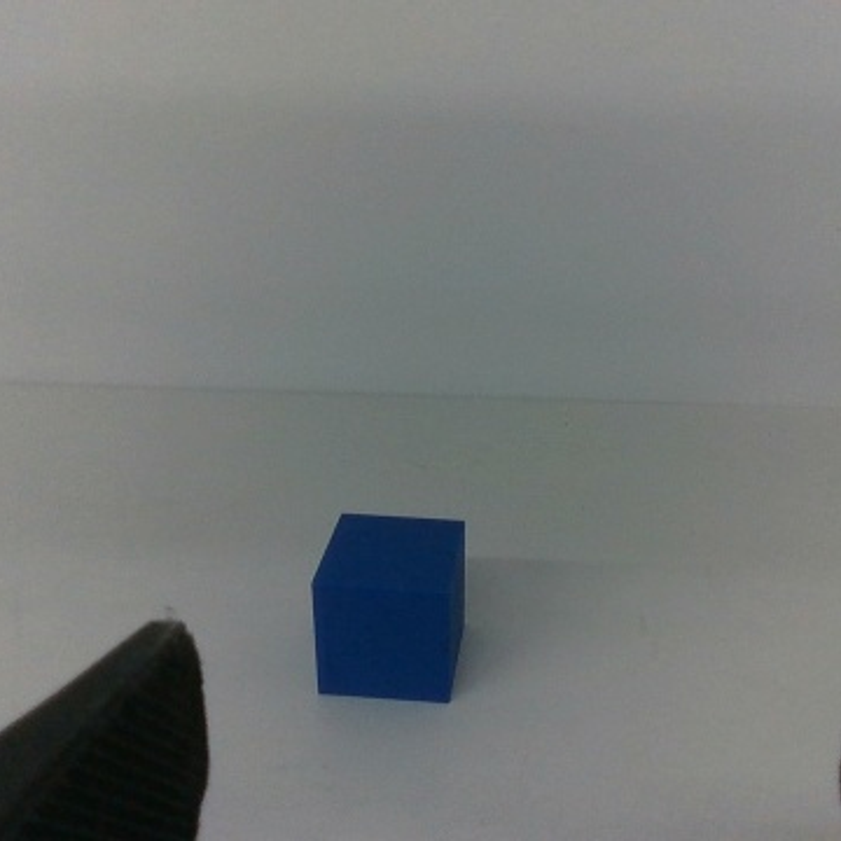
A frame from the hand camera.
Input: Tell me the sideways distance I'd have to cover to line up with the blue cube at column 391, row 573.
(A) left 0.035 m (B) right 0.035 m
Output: (A) left 0.035 m
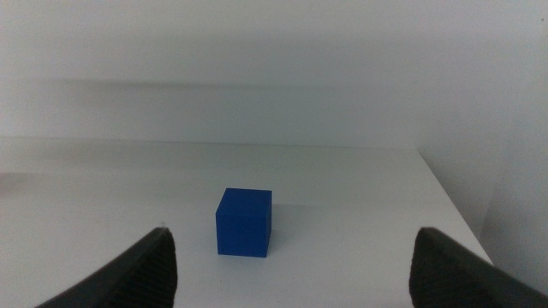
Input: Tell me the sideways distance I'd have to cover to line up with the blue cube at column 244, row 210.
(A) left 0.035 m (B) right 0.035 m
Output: (A) left 0.035 m
